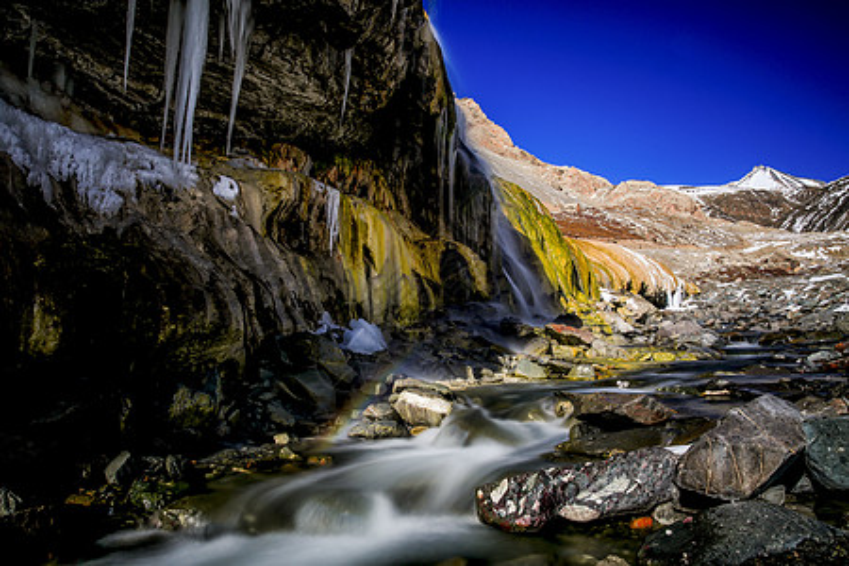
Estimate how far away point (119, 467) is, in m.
3.627
